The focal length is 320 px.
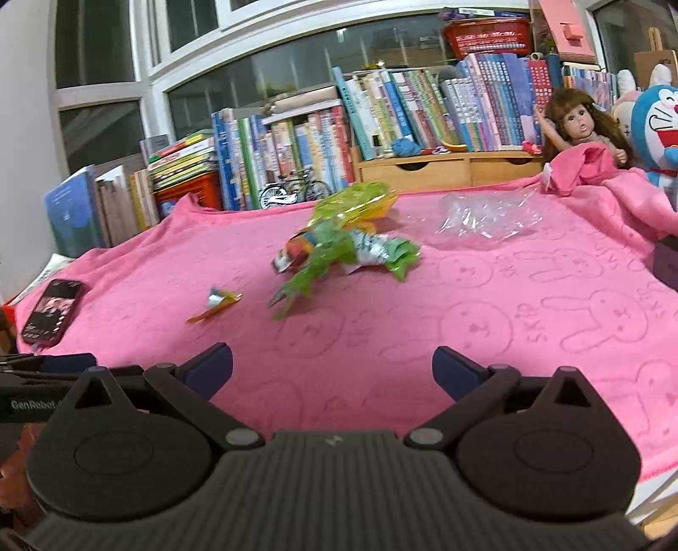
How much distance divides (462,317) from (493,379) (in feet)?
0.591

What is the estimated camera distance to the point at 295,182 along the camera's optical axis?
776 millimetres

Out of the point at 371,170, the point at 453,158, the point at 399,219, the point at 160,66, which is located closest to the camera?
the point at 399,219

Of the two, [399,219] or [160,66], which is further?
[160,66]

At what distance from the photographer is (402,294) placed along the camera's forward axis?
0.991 ft

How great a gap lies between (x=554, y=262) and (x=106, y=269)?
2.402 ft

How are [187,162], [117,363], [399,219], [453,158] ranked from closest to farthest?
[117,363], [399,219], [453,158], [187,162]

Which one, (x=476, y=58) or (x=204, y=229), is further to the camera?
(x=204, y=229)

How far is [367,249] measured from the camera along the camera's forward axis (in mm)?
325

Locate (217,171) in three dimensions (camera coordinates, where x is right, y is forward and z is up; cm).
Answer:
(-31.7, 77.8, 26.8)

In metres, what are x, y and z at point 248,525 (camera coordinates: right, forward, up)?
(-0.013, 0.034, -0.037)

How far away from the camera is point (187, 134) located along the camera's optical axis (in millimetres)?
1072

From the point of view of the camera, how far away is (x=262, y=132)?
0.739 m

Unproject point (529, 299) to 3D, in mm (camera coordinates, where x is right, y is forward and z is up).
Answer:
(175, 246, -25)

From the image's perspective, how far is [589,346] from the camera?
0.174 m

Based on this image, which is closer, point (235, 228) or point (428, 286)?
point (428, 286)

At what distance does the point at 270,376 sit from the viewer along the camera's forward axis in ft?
0.745

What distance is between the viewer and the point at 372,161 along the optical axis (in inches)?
27.24

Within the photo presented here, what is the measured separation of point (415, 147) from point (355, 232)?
17.54 inches

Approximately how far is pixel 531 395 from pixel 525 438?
2.9 centimetres

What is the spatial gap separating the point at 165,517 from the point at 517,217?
0.395m

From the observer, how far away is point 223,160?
0.761 meters

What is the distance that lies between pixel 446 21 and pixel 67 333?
998mm
